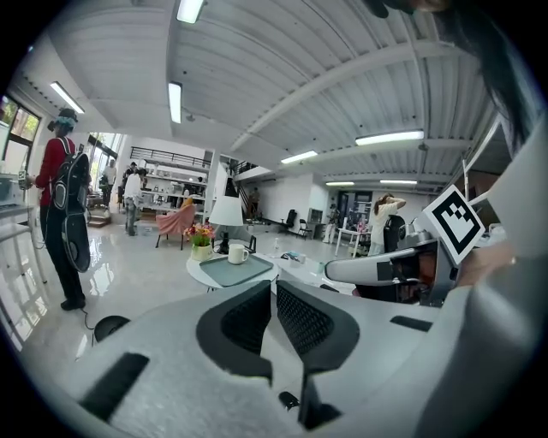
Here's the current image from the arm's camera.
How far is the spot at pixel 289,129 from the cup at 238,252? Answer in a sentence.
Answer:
It comes to 3.06 m.
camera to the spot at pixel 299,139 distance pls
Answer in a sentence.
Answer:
The depth is 3.01 m.
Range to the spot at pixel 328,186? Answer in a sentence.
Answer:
The spot at pixel 328,186 sits about 5.73 m away.
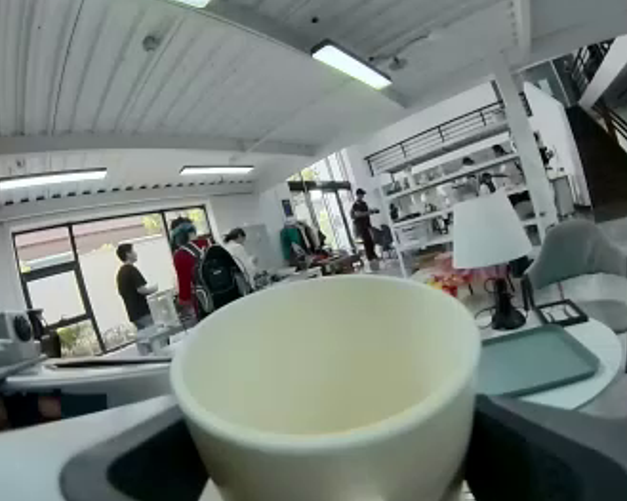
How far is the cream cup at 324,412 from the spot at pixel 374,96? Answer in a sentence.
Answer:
It comes to 4.15 m.
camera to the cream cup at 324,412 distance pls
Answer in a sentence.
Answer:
The depth is 0.12 m.
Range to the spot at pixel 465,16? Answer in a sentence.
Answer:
The spot at pixel 465,16 sits about 2.16 m away.
